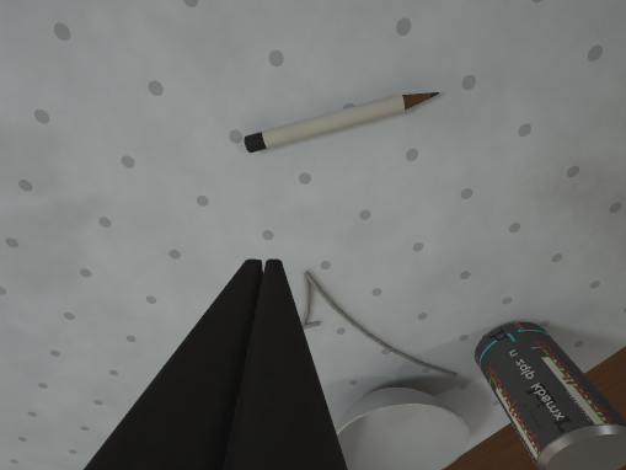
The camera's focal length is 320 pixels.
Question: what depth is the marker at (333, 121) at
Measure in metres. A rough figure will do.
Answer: 0.21 metres

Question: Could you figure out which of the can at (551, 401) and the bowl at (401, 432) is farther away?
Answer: The bowl

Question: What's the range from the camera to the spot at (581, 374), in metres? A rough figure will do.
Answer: 0.27 metres

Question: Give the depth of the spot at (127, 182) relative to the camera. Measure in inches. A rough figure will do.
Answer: 9 inches

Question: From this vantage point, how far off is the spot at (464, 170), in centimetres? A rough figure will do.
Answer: 24 centimetres

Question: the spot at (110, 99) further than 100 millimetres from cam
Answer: Yes

